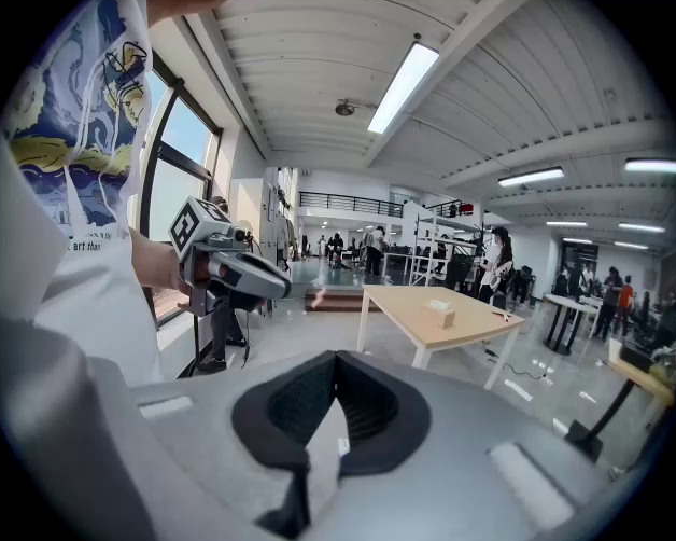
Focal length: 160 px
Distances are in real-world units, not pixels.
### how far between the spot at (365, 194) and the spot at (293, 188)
~2.36 metres

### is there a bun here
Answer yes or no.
no

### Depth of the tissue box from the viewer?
~0.74 metres

